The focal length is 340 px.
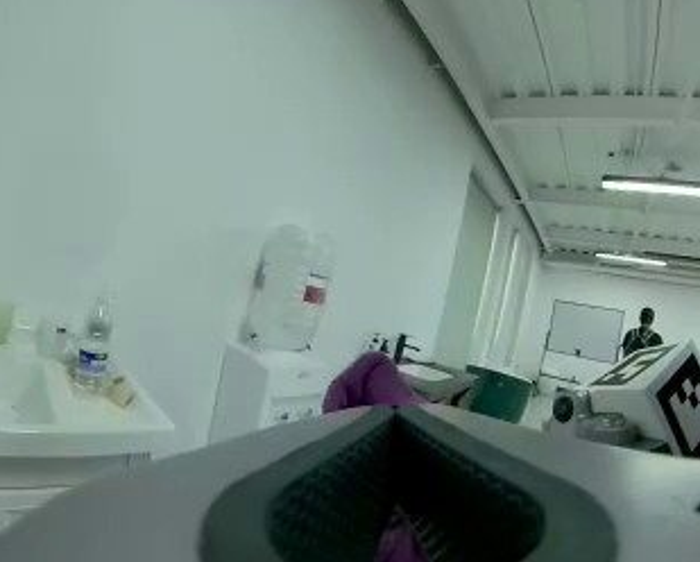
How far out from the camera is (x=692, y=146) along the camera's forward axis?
6.130 feet

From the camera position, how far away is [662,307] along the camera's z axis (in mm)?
3749

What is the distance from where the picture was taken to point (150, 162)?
953 millimetres

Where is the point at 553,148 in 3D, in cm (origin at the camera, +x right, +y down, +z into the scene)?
(195.4, -126.1, 277.5)

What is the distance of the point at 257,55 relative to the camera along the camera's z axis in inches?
44.33

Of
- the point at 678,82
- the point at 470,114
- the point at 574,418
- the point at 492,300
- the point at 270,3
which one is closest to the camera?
the point at 574,418

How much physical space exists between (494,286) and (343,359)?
9.089 feet

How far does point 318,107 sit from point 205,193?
653mm

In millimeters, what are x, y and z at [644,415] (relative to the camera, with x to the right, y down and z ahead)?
(156, 79, 142)

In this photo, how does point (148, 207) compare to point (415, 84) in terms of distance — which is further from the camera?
point (415, 84)

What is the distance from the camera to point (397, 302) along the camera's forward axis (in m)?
2.113

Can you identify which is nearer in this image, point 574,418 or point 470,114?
point 574,418

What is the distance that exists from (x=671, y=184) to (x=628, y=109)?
0.923m

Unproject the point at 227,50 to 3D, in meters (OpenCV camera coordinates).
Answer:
(-0.458, -0.801, 1.039)

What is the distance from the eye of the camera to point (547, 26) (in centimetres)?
153.2

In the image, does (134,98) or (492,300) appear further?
(492,300)

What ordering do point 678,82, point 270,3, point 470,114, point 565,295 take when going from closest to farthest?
point 270,3 < point 678,82 < point 470,114 < point 565,295

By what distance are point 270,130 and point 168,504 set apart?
4.491ft

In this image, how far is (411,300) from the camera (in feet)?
7.309

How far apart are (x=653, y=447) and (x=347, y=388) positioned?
164 millimetres

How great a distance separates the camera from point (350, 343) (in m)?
1.815

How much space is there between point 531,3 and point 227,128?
1836mm

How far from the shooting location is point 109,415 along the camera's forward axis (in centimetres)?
61.6
